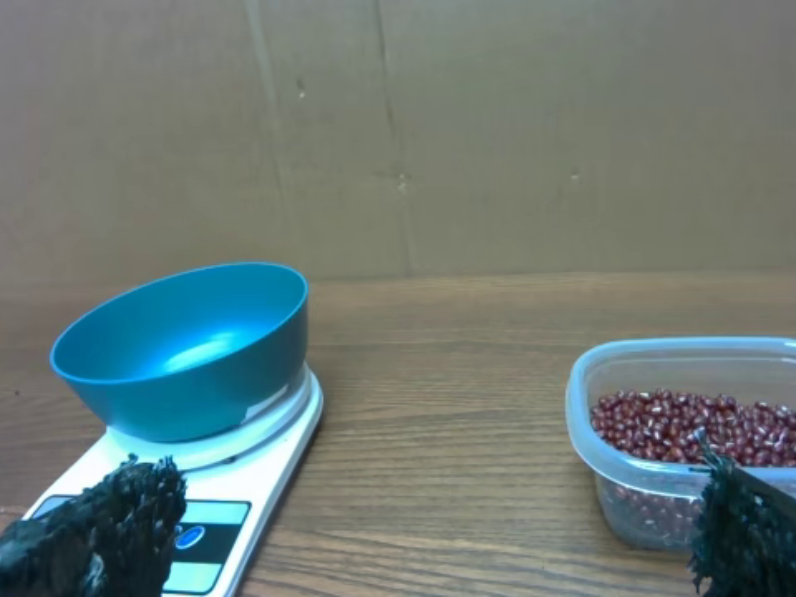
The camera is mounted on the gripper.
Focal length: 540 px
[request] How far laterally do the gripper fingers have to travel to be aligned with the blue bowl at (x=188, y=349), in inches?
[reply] 8.4 in left, roughly.
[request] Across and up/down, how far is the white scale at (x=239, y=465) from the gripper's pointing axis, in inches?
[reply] It's 5.3 in left and 6.7 in down.
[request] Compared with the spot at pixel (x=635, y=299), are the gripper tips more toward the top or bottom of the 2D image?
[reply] The gripper tips are nearer the bottom of the 2D image than the spot at pixel (x=635, y=299).
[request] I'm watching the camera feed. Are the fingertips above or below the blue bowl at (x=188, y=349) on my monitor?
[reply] The fingertips appear below the blue bowl at (x=188, y=349) in the photo.
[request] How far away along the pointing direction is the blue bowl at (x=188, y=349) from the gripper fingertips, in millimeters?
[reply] Still 306 mm.
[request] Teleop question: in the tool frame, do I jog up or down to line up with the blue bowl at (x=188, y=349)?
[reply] Go down.
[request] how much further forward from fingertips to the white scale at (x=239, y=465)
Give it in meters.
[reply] 0.194 m forward.
